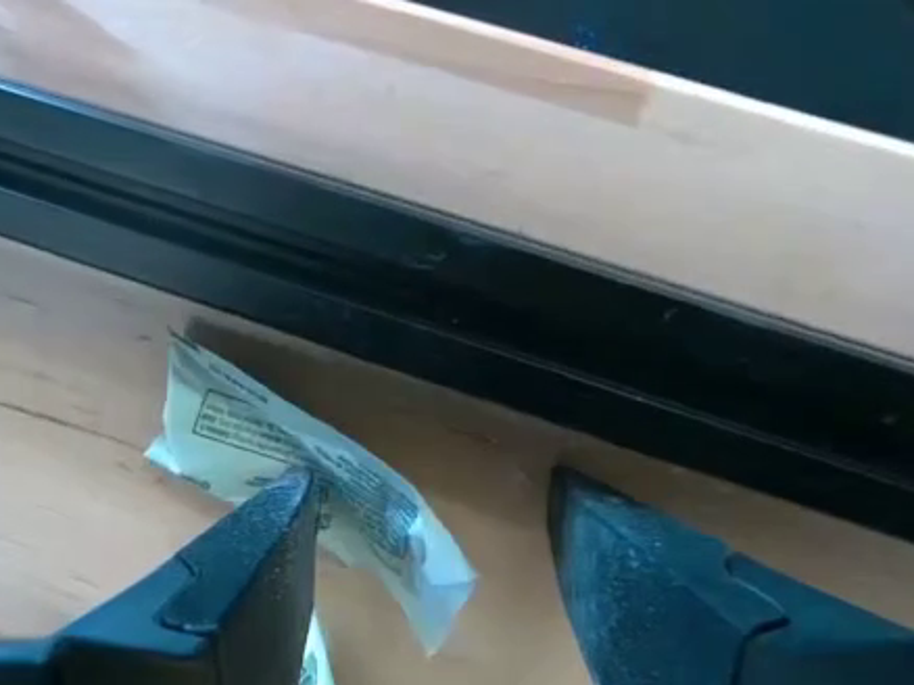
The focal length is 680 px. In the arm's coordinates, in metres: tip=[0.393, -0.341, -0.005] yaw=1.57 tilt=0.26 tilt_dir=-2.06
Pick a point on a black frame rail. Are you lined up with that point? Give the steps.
Black frame rail: pixel (842, 429)
Where the gripper would land: (446, 493)
Gap right in the image ≈ 0.049 m
Gap up in the image ≈ 0.019 m
Image right, in the arm's axes = (cos(yaw), sin(yaw)) = (cos(1.57), sin(1.57)) = (0.001, 1.000)
Image up, in the arm's axes = (-sin(yaw), cos(yaw)) = (-1.000, 0.001)
Move = gap right × image right + gap up × image up = 0.049 × (0.001, 1.000) + 0.019 × (-1.000, 0.001) = (-0.019, 0.049) m
Target = tip + move = (0.393, -0.341) + (-0.019, 0.049) = (0.374, -0.292) m
Length of the move = √((-0.019)² + 0.049²) = 0.053 m
Lined up (within 0.02 m)? 0.053 ≥ 0.02, so no
